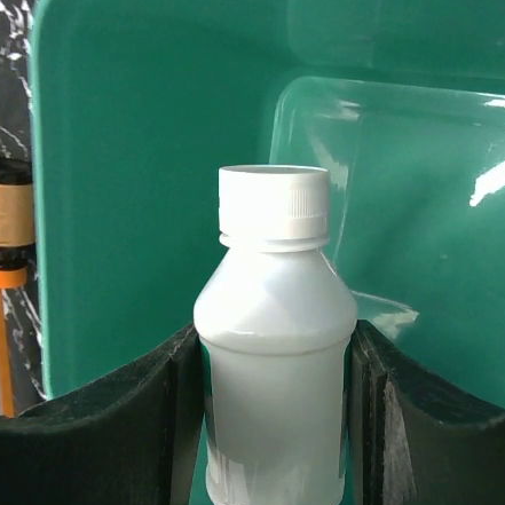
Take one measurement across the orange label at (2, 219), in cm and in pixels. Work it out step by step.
True span ≈ 4.6 cm
Opposite edges: (2, 186), (2, 245)
Apparent span = 245 - 186 = 59 px
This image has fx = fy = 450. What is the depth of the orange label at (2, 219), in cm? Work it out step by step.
Distance = focal length * true span / apparent span = 450 * 4.6 / 59 = 35.1 cm
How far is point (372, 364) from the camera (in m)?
0.100
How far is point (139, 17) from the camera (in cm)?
14.8
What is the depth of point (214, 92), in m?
0.195
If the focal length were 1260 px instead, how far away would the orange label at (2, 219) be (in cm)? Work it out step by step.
Distance = focal length * true span / apparent span = 1260 * 4.6 / 59 = 98.2 cm
